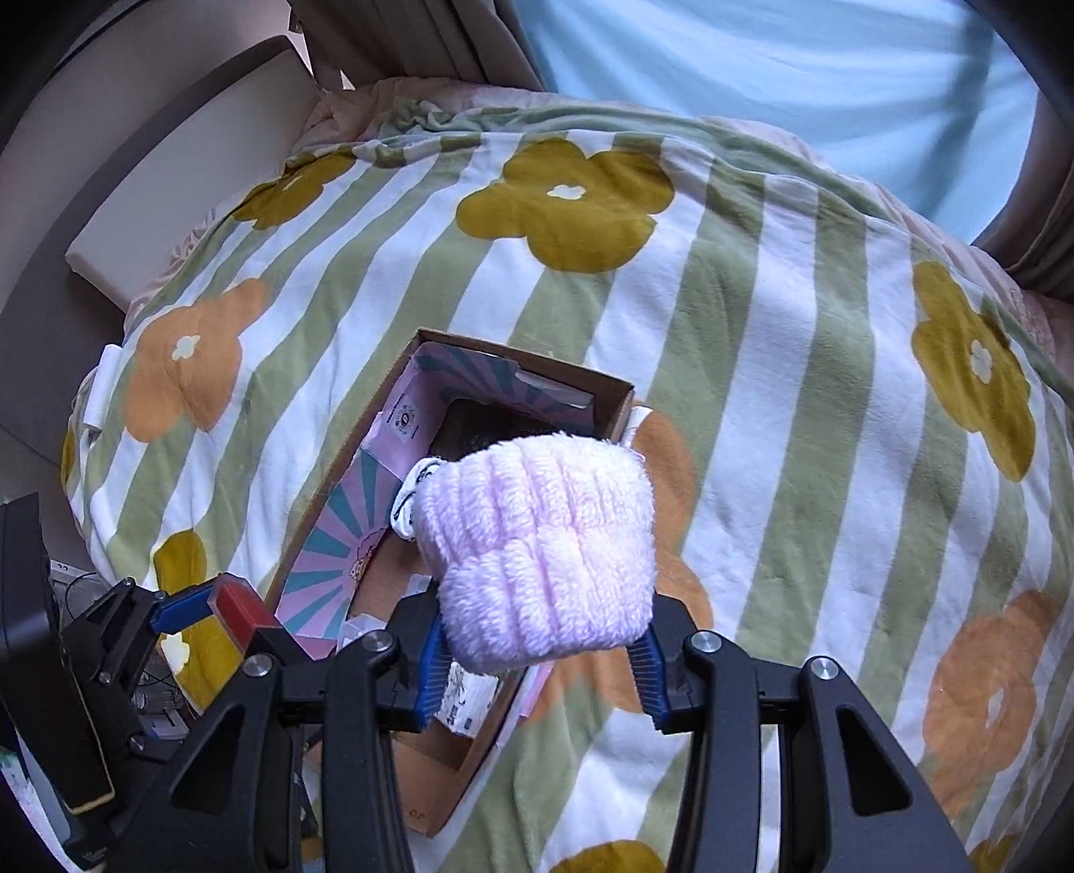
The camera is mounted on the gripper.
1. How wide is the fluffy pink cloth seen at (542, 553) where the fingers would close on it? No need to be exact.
Somewhere near 2 inches.
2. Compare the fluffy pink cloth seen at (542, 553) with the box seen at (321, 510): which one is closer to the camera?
That's the fluffy pink cloth.
